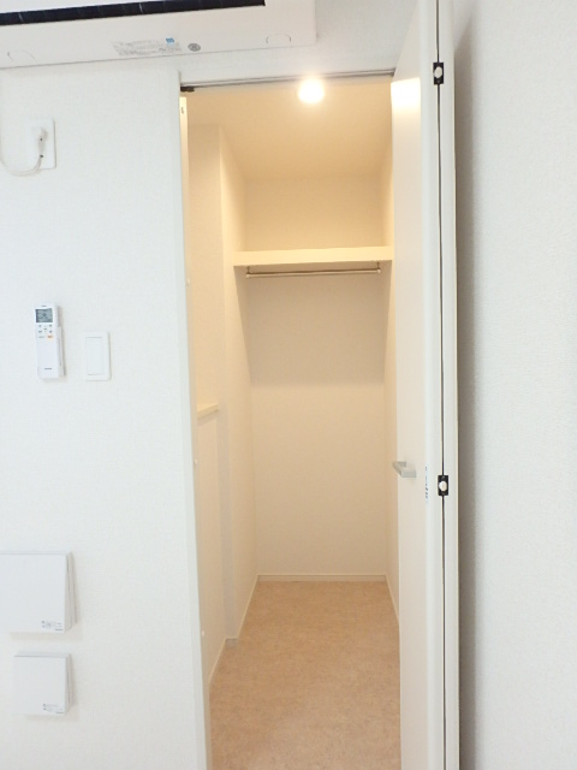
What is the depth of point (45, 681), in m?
1.173
